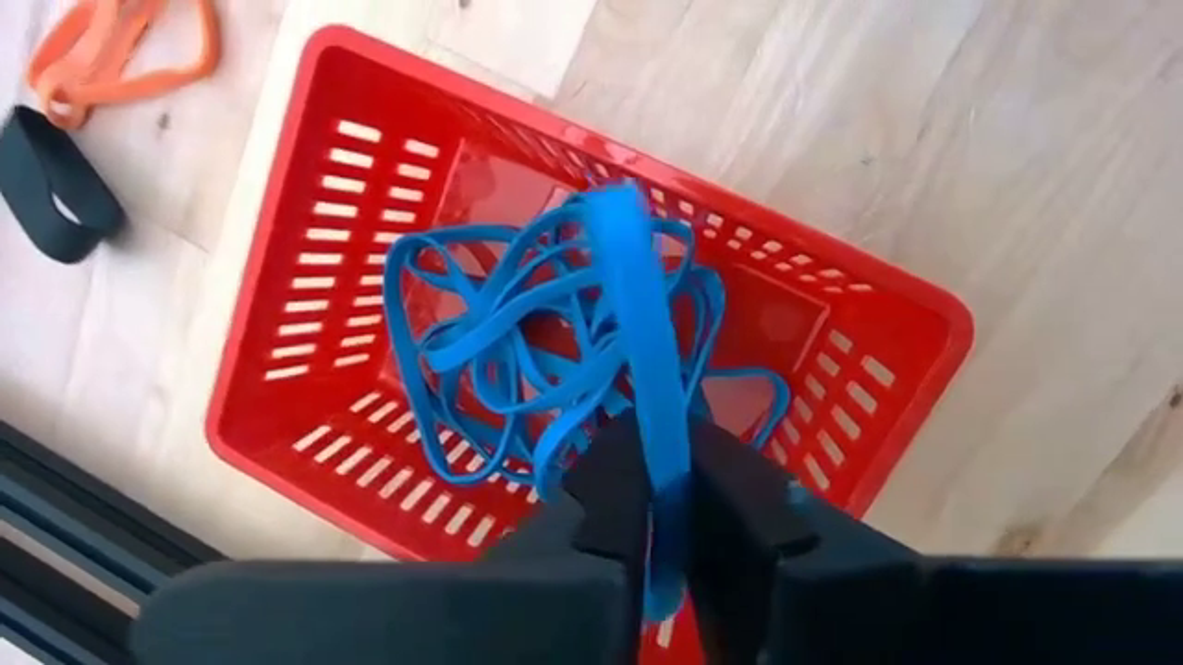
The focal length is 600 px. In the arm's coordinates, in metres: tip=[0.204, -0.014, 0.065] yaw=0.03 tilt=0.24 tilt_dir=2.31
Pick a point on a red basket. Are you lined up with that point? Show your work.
Red basket: pixel (416, 150)
Going straight down, the gripper lands at: (670, 358)
Gap right in the image ≈ -0.073 m
Gap up in the image ≈ 0.062 m
Image right, in the arm's axes = (cos(yaw), sin(yaw)) = (cos(0.03), sin(0.03)) = (1.000, 0.030)
Image up, in the arm's axes = (-sin(yaw), cos(yaw)) = (-0.030, 1.000)
Move = gap right × image right + gap up × image up = -0.073 × (1.000, 0.030) + 0.062 × (-0.030, 1.000) = (-0.075, 0.060) m
Target = tip + move = (0.204, -0.014) + (-0.075, 0.060) = (0.129, 0.046) m
Length of the move = √((-0.075)² + 0.060²) = 0.096 m
Lined up (within 0.02 m)? 0.096 ≥ 0.02, so no
